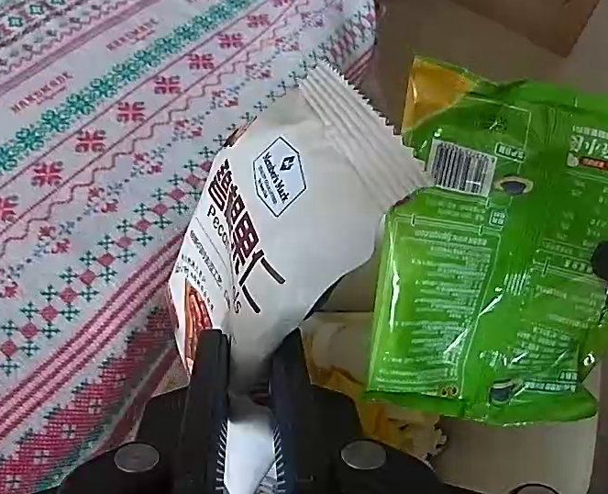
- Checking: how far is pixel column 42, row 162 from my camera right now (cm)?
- about 23.9 centimetres
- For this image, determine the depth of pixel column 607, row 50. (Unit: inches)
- about 45.9 inches
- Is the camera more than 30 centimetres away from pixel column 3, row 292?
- nope
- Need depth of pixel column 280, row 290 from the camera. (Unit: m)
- about 0.108 metres
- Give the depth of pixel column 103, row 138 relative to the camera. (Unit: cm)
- about 25.5 centimetres
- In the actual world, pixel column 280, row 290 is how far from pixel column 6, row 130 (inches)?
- about 8.1 inches
